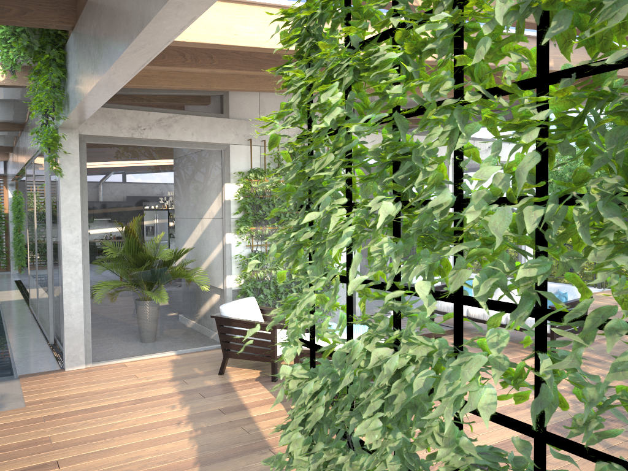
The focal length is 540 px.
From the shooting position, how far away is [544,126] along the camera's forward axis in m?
0.96

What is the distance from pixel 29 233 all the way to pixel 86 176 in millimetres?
4931

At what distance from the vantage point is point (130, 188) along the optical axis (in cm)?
647

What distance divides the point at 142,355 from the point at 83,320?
2.76 ft

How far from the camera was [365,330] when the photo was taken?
4.53 m

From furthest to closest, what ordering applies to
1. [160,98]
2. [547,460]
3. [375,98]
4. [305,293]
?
[375,98] → [160,98] → [547,460] → [305,293]

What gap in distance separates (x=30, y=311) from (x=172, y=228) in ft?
16.5

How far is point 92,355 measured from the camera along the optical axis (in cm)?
630

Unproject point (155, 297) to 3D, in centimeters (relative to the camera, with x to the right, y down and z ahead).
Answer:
(-194, 75, 666)

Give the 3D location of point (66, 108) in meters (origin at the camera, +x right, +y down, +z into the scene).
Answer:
(-2.44, -1.25, 5.37)

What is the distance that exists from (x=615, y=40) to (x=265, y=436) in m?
3.90

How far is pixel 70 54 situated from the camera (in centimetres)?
505

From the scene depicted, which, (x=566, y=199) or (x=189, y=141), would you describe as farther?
(x=189, y=141)

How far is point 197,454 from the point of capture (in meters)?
3.94

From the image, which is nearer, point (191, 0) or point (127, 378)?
point (191, 0)

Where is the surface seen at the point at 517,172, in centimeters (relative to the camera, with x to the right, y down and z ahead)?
(33, -10, 89)

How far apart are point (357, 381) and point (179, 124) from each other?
19.3 ft

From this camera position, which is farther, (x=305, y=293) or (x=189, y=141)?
(x=189, y=141)

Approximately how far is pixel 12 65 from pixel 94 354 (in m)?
3.35

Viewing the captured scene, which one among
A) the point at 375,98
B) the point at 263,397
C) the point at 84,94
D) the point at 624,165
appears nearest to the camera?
the point at 624,165

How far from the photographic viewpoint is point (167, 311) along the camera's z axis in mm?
6739

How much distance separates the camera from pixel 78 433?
171 inches

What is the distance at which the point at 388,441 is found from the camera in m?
1.28
